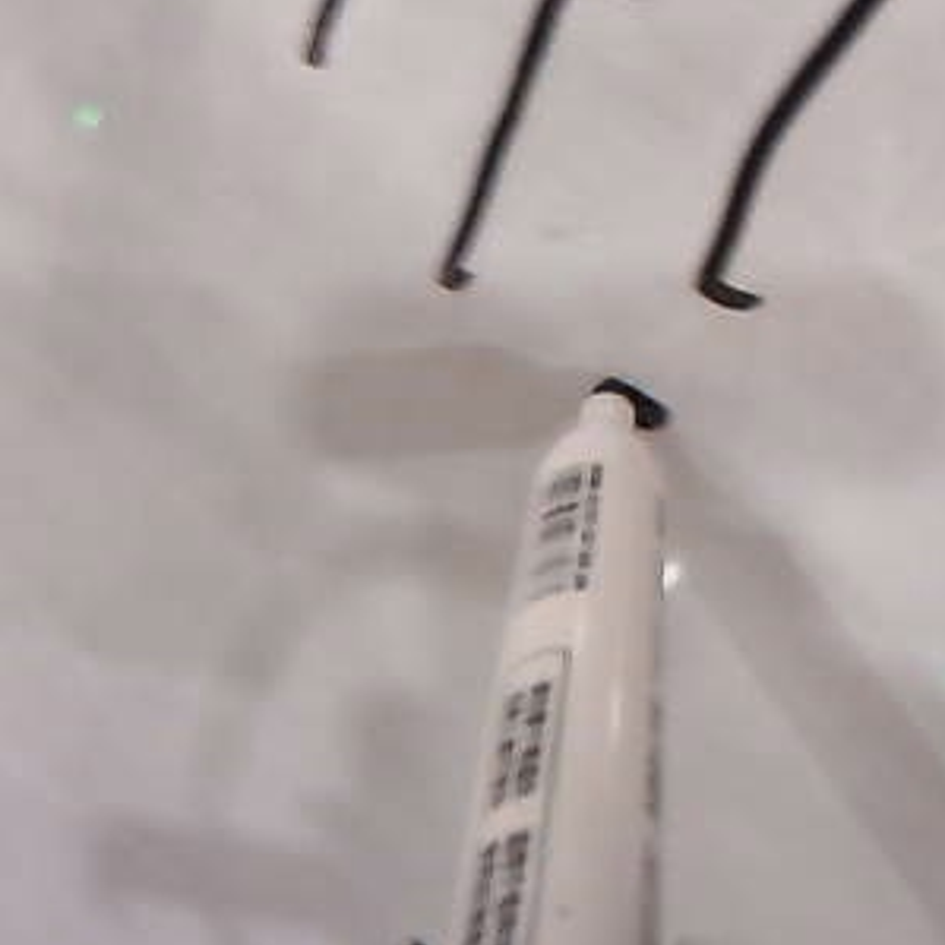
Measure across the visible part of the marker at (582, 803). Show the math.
True size ≈ 1.3 cm
Edge pixels: (478, 793), (654, 811)
Size in the image = √((654 - 478)² + (811 - 793)²) = 177 px
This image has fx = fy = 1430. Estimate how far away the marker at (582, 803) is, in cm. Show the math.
Depth = focal length × true size / size in the image = 1430 × 1.3 / 177 = 10.5 cm
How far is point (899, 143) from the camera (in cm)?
15.8
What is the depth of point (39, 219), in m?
0.196
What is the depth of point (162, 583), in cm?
21.8
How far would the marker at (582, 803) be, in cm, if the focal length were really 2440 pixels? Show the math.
Depth = focal length × true size / size in the image = 2440 × 1.3 / 177 = 17.9 cm
